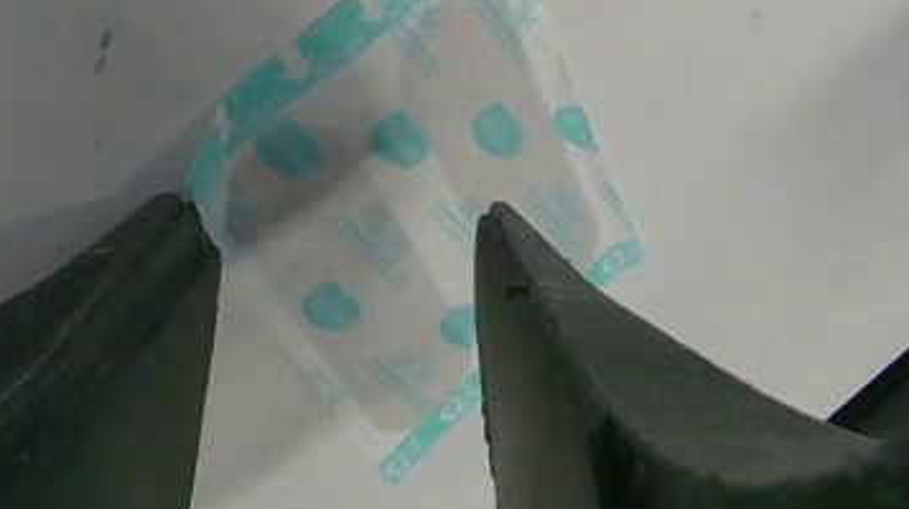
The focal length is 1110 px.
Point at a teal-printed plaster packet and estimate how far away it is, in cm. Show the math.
Location: (408, 118)
Opposite edges: (268, 327), (564, 66)
Size in pixels = √((564 − 268)² + (327 − 66)²) = 395 px
Physical size ≈ 6.4 cm
Depth = focal length × physical size / size in pixels = 1110 × 6.4 / 395 = 18.0 cm
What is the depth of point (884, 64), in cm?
24.0
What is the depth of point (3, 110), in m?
0.14
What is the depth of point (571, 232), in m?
0.20
